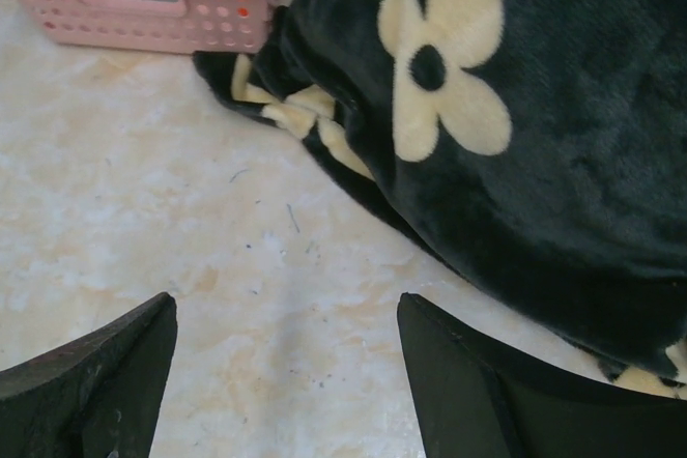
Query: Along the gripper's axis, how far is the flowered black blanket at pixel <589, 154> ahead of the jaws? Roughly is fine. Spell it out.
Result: ninety-two millimetres
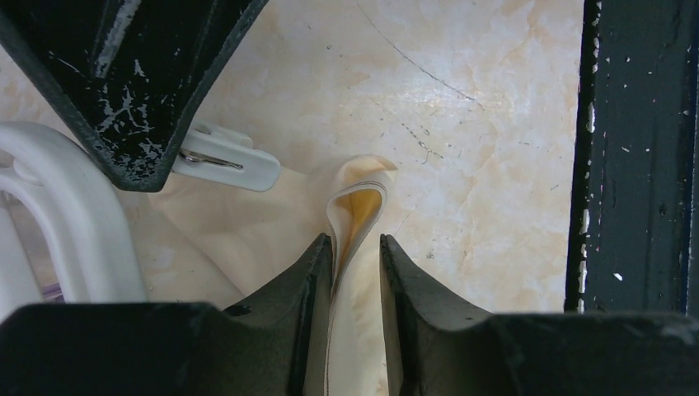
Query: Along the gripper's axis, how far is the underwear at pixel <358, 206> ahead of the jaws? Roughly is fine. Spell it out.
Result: thirty millimetres
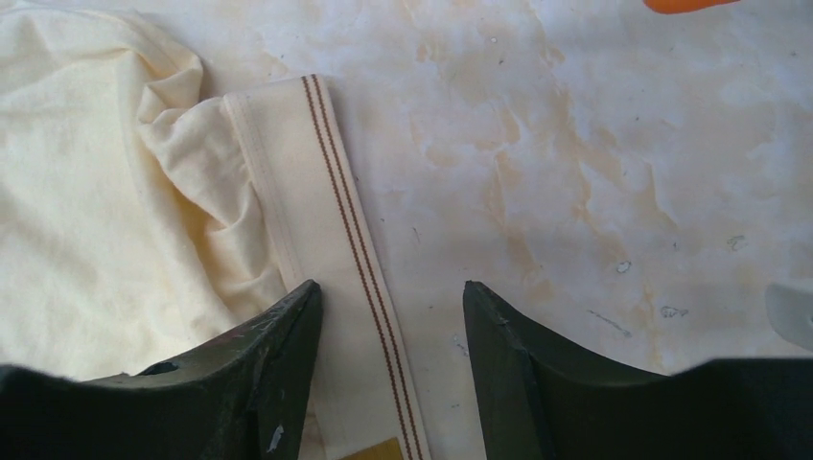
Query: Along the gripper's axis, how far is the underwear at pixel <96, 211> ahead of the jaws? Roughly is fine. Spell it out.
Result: twenty-one millimetres
